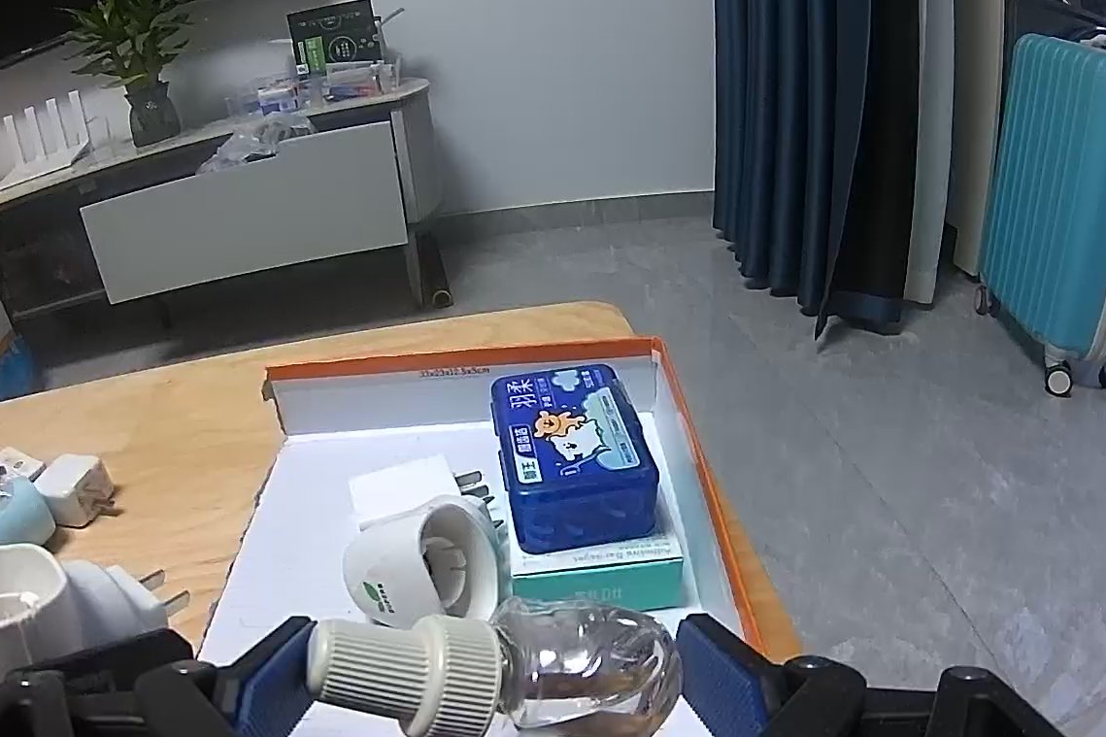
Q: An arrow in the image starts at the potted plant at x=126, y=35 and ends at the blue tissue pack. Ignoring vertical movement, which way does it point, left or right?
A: right
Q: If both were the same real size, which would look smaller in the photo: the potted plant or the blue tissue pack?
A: the potted plant
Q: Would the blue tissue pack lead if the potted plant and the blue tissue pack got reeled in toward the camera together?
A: yes
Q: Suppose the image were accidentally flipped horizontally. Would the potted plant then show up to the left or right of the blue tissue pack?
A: right
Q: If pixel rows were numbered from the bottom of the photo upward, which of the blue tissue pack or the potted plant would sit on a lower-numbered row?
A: the blue tissue pack
